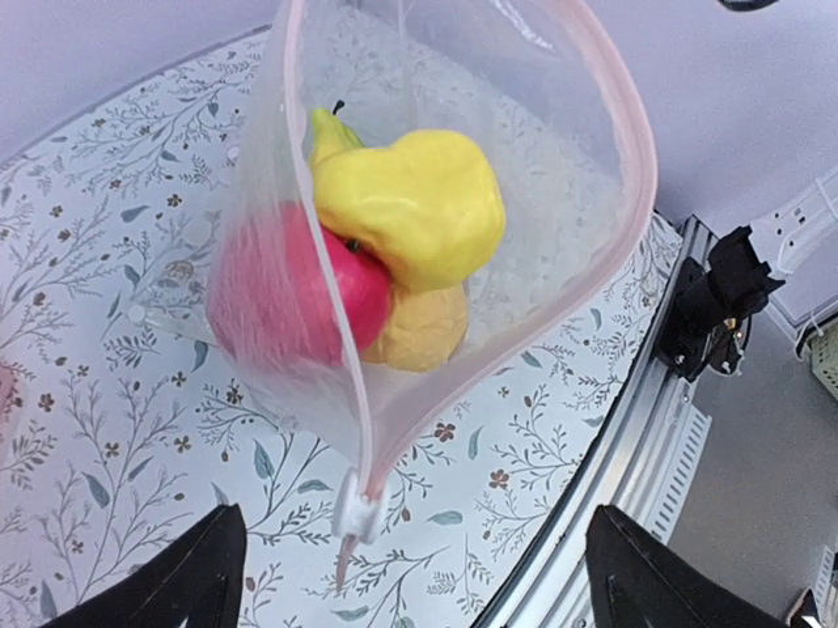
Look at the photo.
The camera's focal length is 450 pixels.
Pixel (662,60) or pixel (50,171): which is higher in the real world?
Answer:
pixel (662,60)
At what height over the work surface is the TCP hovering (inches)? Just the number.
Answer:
9.9
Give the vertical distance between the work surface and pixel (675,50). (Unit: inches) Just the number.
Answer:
7.9
